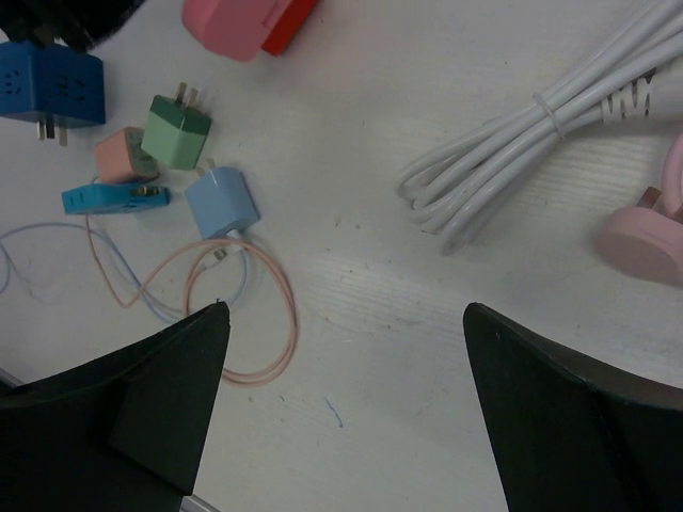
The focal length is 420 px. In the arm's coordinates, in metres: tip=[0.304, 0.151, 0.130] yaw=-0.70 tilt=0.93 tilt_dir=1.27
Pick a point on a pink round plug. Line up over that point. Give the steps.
Pink round plug: pixel (640, 235)
Spot straight below the gripper: (439, 284)
Offset right in the image: about 0.097 m
Offset up in the image: about 0.028 m
Image right, in the arm's axes = (cos(yaw), sin(yaw)) = (cos(-0.70), sin(-0.70)) = (0.765, -0.644)
Image up, in the arm's axes = (-sin(yaw), cos(yaw)) = (0.644, 0.765)
Move = offset right * image right + offset up * image up = 0.097 * (0.765, -0.644) + 0.028 * (0.644, 0.765) = (0.092, -0.041) m
Goal = tip + move = (0.304, 0.151) + (0.092, -0.041) = (0.396, 0.110) m
Distance to move = sqrt(0.092^2 + (-0.041)^2) = 0.101 m
Lined up to begin with (within 0.02 m)? 0.101 >= 0.02, so no
